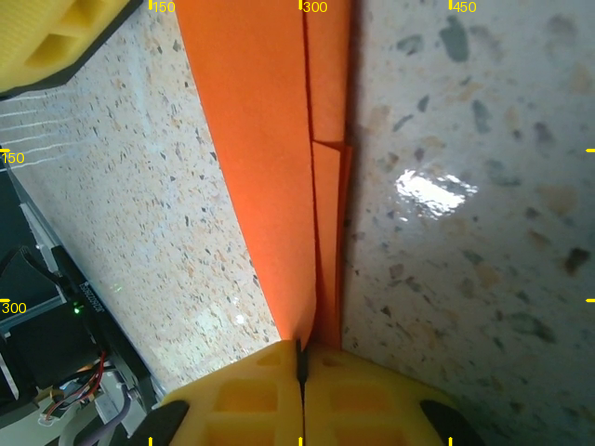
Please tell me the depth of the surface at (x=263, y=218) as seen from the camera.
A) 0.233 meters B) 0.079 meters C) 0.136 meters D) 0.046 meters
B)
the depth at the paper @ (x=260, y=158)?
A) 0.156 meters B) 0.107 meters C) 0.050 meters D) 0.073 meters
D)
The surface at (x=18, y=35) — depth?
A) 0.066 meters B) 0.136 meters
A)
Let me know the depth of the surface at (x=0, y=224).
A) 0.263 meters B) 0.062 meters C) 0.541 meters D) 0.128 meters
C)
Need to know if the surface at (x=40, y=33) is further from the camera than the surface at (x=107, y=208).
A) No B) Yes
A)
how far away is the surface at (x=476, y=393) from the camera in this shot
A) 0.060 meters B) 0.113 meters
A)
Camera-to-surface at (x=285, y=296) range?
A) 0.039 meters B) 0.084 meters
B)
